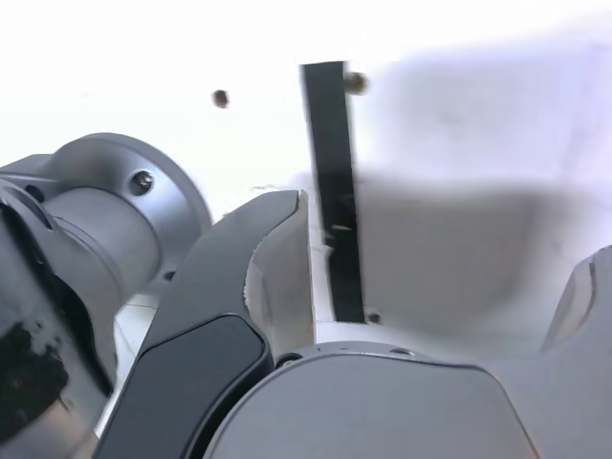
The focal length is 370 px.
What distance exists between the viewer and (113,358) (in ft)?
0.592

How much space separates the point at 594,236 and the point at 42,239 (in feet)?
0.800

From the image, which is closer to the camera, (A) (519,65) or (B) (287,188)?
(A) (519,65)

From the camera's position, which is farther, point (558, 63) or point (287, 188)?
point (287, 188)

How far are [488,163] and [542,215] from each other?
1.46 inches

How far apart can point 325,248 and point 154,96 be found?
4.70 inches

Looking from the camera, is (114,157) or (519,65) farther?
(114,157)

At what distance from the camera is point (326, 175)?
188 mm

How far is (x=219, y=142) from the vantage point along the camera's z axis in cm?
19.2

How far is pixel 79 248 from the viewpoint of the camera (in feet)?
0.551

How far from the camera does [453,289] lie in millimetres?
205

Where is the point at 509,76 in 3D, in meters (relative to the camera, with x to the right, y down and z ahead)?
(0.082, -0.061, 0.147)

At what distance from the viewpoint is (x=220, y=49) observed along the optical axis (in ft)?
0.550

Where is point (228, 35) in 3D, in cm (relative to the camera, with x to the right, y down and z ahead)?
(-3.3, -8.6, 16.4)

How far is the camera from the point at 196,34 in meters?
0.167

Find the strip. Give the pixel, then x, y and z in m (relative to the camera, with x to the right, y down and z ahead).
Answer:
(335, 191), at (0.016, -0.020, 0.191)

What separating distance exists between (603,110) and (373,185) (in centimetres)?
9.6

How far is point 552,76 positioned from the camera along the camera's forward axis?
0.144m
